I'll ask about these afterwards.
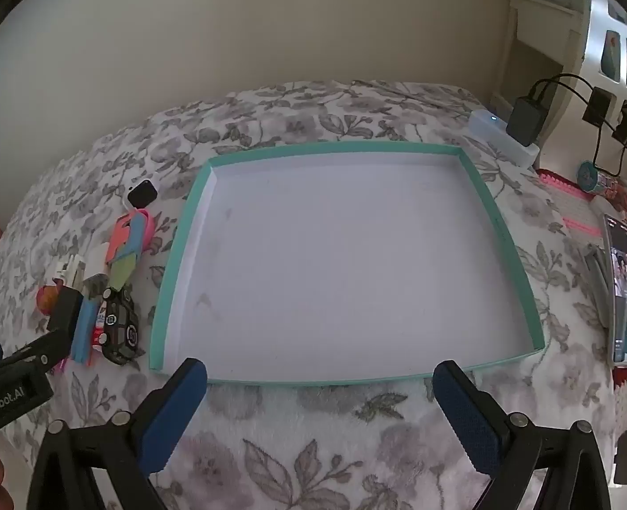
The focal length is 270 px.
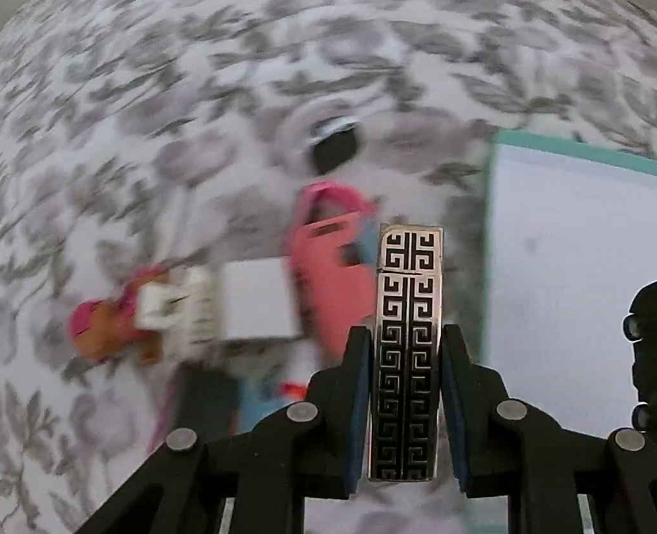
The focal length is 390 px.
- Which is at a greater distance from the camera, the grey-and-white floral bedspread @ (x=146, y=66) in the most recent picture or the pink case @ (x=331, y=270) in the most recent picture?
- The grey-and-white floral bedspread is deeper.
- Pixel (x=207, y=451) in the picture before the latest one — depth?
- About 0.145 m from the camera.
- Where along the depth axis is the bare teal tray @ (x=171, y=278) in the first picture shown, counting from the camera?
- I'd estimate 0.202 m.
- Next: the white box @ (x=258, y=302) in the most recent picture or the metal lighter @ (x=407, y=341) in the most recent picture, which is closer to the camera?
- Looks like the metal lighter.
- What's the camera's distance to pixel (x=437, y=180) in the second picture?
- 0.236 m from the camera.
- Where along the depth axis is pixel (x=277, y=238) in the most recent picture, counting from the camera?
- It's about 0.237 m away.
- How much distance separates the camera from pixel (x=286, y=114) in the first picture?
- About 0.372 m from the camera.
